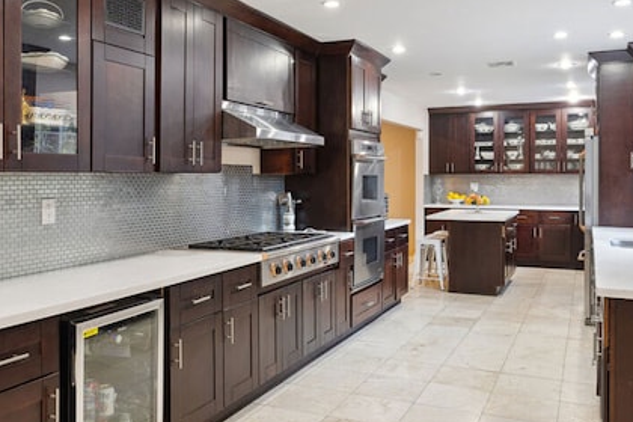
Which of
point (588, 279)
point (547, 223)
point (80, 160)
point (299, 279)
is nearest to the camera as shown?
point (80, 160)

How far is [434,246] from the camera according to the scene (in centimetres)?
727

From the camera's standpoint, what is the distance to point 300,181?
5145 mm

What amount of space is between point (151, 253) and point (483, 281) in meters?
4.31

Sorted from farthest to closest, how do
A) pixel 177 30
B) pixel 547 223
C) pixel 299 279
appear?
pixel 547 223
pixel 299 279
pixel 177 30

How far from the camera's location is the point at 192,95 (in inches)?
138

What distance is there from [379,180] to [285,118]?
136 centimetres

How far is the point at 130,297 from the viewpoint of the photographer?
2631 millimetres

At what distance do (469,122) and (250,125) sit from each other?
6.73m

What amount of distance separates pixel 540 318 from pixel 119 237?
408 centimetres

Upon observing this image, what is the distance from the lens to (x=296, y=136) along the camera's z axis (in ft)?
13.8

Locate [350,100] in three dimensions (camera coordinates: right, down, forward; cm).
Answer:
(28, -93, 496)

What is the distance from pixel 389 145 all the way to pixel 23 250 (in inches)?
302

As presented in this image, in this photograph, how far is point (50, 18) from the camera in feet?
8.42

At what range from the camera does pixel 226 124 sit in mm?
3779

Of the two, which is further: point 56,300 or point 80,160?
point 80,160

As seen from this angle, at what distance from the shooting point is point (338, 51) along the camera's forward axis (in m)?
4.95

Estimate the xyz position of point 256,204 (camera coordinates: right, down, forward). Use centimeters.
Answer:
(-48, -6, 483)

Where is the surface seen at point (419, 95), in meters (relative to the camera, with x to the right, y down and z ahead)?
(1.45, -1.62, 8.36)

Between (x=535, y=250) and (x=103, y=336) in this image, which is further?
(x=535, y=250)

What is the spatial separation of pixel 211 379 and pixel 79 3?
6.43 feet

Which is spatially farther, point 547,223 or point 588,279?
point 547,223

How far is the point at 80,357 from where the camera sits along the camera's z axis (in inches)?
90.3
